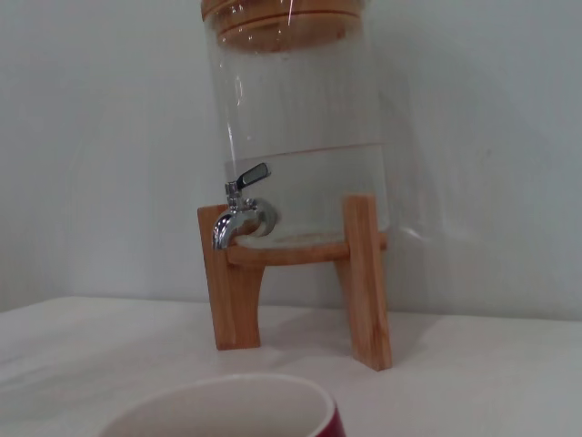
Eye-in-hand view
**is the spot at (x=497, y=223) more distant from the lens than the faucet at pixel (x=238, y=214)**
Yes.

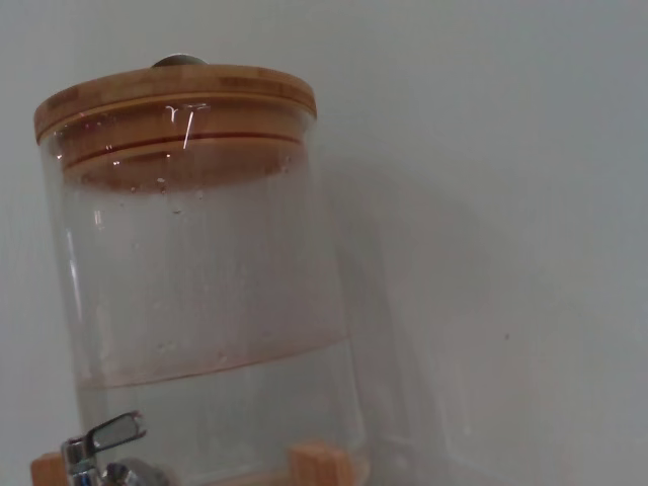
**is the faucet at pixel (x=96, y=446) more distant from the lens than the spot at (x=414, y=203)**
No.

